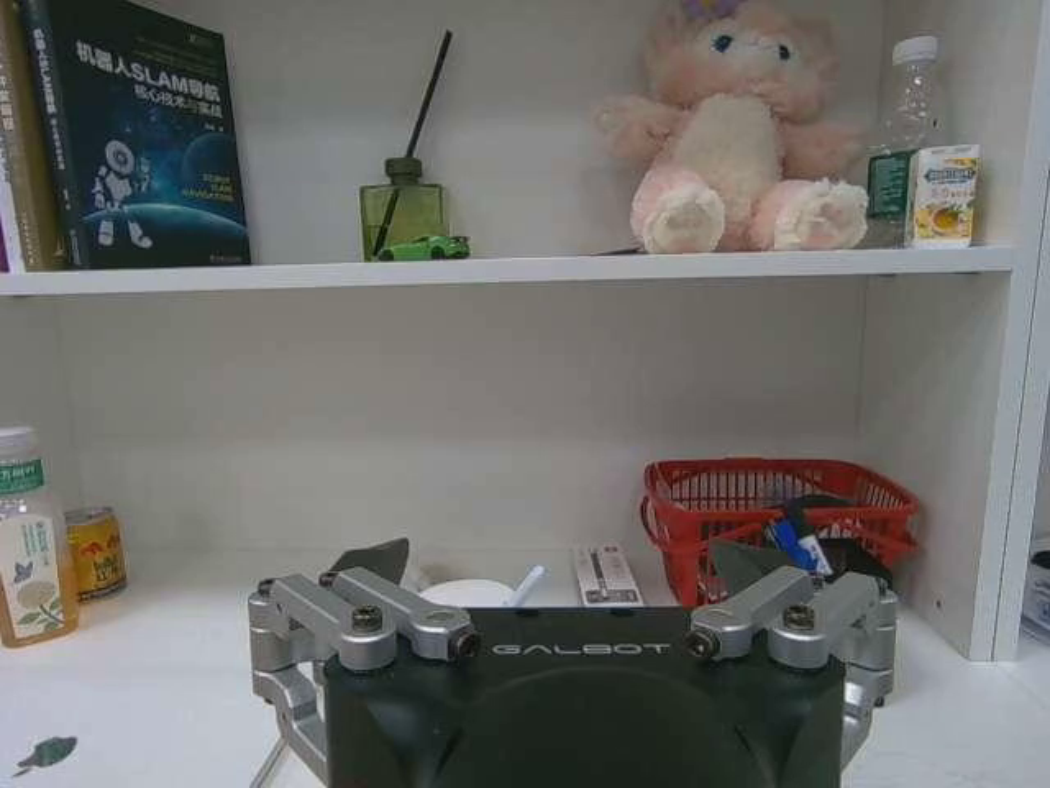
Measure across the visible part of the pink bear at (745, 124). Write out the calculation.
True size ≈ 21.8 cm
Edge pixels: (601, 128), (827, 123)
Apparent size = sqrt((827 - 601)^2 + (128 - 123)^2) = 226 px
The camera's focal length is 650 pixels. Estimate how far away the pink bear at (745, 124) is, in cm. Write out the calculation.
Distance from the camera = focal length * true size / apparent size = 650 * 21.8 / 226 = 62.7 cm
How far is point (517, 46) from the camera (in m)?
0.697
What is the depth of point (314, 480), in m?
0.801
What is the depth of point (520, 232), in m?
0.735
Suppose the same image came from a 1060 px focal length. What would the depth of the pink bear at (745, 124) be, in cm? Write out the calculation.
Distance from the camera = focal length * true size / apparent size = 1060 * 21.8 / 226 = 102.2 cm
